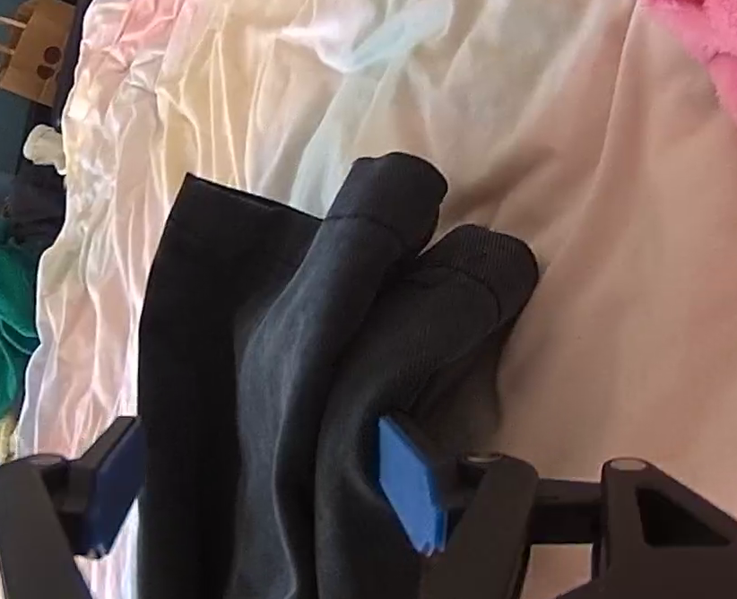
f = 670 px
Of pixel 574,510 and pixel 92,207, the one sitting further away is pixel 92,207.
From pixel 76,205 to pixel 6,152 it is 46.8 in.
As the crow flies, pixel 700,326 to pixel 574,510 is 3.6 in.
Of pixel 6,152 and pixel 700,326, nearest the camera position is pixel 700,326.
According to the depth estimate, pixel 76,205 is 29.9 in from the camera.
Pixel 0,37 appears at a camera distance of 57.2 in.
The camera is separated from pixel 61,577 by 2.4 in.
